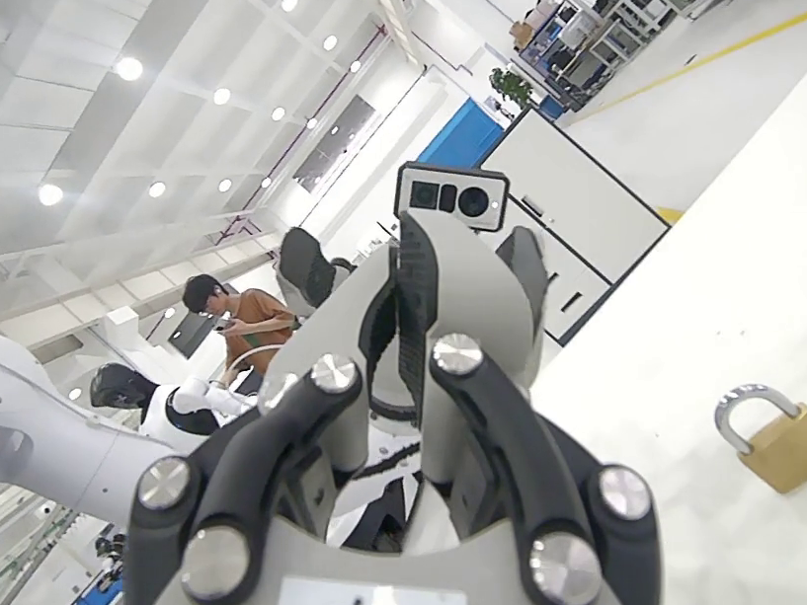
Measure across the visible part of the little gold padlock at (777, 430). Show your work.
Real size ≈ 4.2 cm
Edges: (747, 466), (800, 403)
Size in pixels = sqrt((800 - 747)^2 + (466 - 403)^2) = 82 px
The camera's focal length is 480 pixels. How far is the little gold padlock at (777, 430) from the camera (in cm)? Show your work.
Distance from the camera = focal length * real size / size in pixels = 480 * 4.2 / 82 = 24.6 cm
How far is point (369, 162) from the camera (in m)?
6.642
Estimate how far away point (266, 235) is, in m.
7.219
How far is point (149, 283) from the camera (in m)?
6.569
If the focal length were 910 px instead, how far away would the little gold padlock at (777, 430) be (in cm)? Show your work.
Distance from the camera = focal length * real size / size in pixels = 910 * 4.2 / 82 = 46.6 cm
